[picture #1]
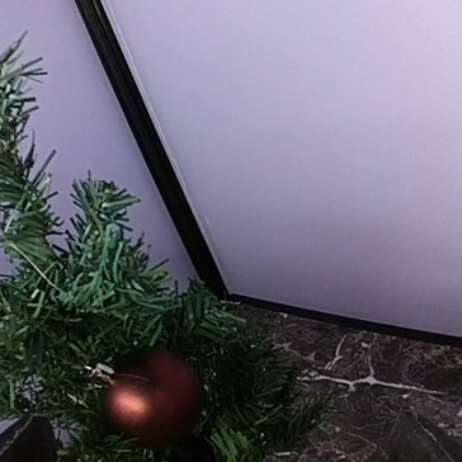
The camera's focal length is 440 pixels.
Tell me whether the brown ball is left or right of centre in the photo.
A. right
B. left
B
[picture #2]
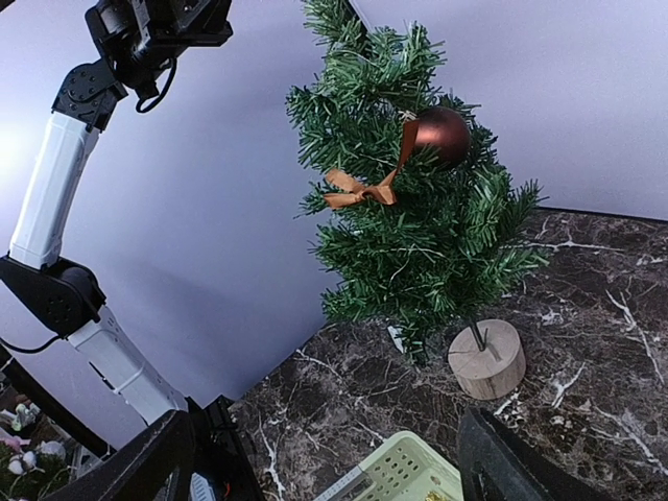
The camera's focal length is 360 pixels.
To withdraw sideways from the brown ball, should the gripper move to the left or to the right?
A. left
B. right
A
